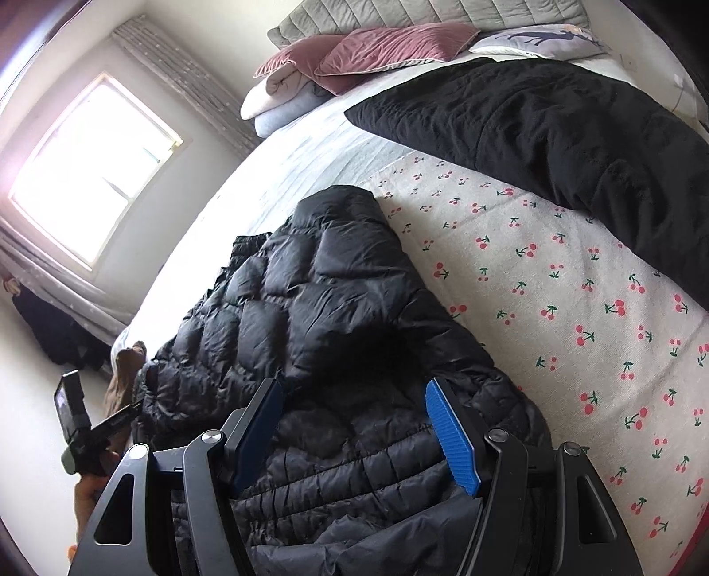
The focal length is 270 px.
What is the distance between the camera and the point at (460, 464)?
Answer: 7.1 cm
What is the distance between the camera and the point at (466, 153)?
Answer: 23.5 cm
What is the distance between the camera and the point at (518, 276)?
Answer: 17.6 cm
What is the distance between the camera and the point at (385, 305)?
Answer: 17.4 cm
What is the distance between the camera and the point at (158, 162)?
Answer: 150.2 cm
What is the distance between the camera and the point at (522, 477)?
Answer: 5.2 cm
